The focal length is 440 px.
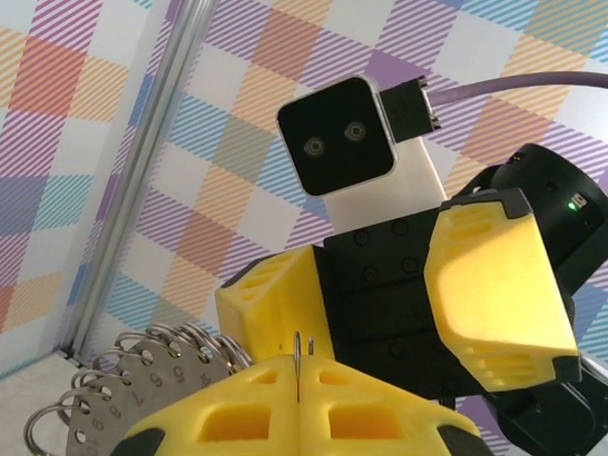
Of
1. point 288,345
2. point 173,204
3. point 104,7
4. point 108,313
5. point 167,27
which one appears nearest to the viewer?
point 288,345

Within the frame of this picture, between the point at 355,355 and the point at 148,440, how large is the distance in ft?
0.399

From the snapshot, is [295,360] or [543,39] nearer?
[295,360]

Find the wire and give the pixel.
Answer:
(298,353)

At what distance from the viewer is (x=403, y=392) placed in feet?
0.246

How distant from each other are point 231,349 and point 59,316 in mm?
799

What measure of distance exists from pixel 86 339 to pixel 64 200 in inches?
12.69

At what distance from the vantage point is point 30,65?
0.491 metres

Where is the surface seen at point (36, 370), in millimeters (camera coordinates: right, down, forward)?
(-451, 241, 729)

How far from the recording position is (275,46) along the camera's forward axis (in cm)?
67.2

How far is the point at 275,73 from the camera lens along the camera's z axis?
67.9 centimetres

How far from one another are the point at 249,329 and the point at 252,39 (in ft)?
2.164

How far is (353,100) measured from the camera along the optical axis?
170mm

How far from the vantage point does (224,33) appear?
69.2 cm

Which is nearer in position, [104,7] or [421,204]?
[421,204]

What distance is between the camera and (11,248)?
599mm

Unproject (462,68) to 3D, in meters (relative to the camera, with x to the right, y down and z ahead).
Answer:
(0.221, -0.223, 0.605)

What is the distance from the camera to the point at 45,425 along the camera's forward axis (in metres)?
0.642
